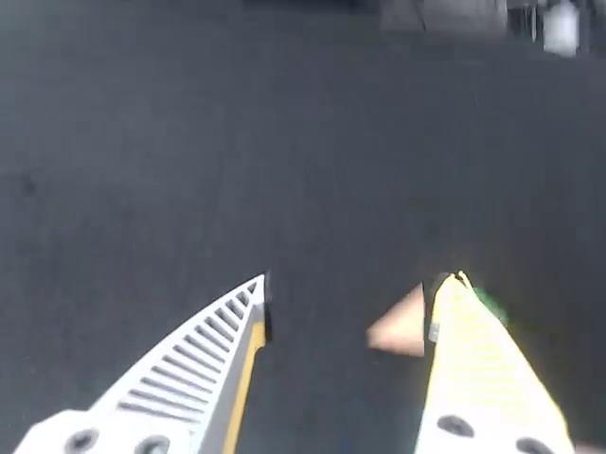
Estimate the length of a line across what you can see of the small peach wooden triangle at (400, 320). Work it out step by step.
Physical span ≈ 3.0 cm
Edges: (378, 320), (423, 320)
Span in the image = 423 − 378 = 45 px
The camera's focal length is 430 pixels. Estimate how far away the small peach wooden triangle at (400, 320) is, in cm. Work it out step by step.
Depth = focal length × physical span / span in the image = 430 × 3.0 / 45 = 28.7 cm
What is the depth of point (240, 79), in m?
0.36
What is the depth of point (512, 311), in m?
0.29
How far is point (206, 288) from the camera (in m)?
0.29
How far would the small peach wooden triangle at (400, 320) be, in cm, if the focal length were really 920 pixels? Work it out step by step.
Depth = focal length × physical span / span in the image = 920 × 3.0 / 45 = 61.3 cm
